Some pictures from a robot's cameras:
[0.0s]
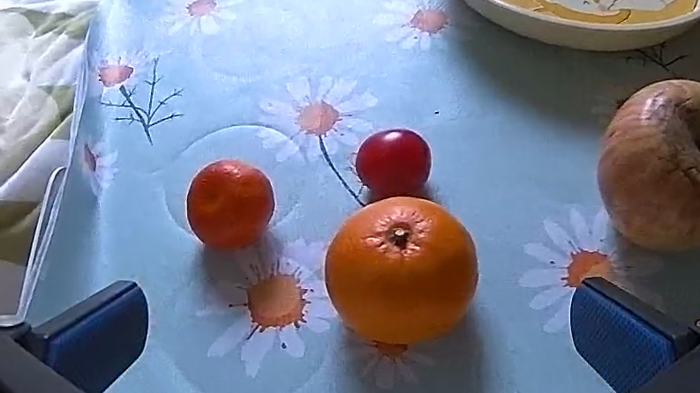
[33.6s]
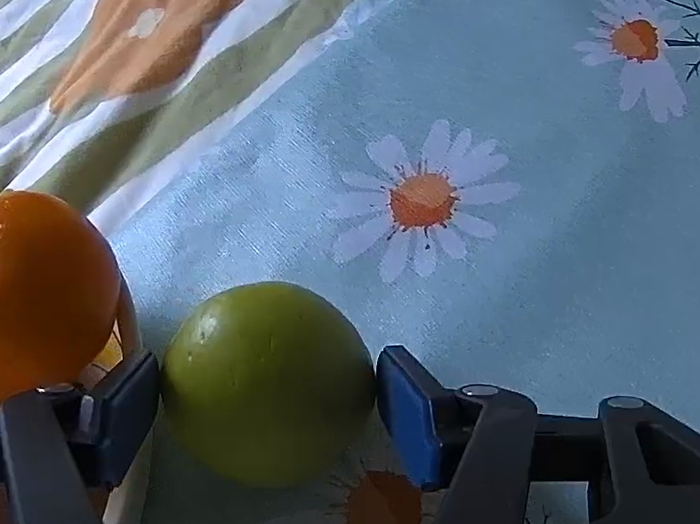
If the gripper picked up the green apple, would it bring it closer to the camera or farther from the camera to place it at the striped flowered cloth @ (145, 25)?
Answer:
farther
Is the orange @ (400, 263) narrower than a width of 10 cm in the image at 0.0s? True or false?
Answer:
true
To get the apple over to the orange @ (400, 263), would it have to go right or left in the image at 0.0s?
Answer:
left
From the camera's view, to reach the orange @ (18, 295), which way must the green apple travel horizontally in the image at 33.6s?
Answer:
left
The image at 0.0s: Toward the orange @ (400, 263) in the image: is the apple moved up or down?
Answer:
down
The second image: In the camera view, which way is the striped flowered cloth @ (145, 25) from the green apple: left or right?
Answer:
left
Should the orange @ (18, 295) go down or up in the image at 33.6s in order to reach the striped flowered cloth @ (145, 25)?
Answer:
up
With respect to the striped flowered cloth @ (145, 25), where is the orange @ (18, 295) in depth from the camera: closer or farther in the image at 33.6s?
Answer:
closer
